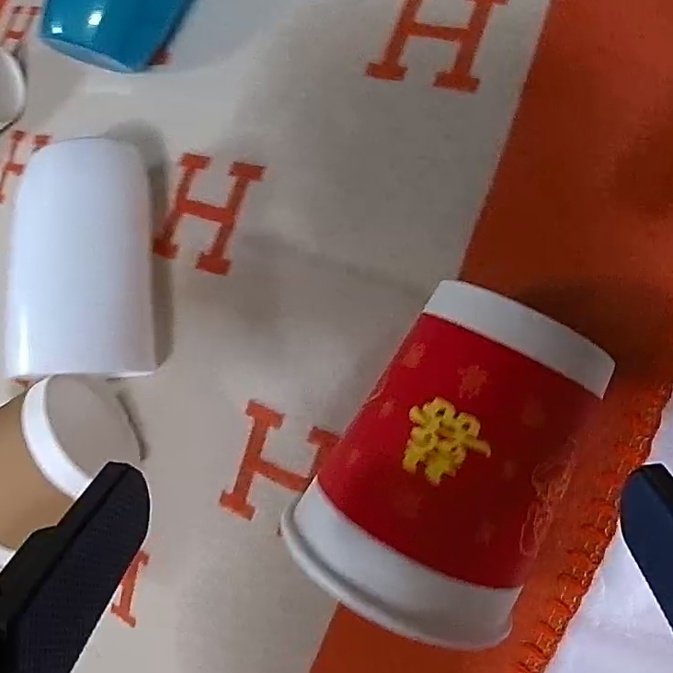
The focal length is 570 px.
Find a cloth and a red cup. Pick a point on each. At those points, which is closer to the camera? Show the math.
Cloth: pixel (204, 655), depth ~ 20.5 cm
Red cup: pixel (424, 519), depth ~ 11.6 cm
Depths: 11.6 < 20.5
Closer to the camera: red cup
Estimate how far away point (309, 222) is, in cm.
20.1
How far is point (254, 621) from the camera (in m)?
0.198
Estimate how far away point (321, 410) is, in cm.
19.4
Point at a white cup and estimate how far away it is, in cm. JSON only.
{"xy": [82, 314], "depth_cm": 17.9}
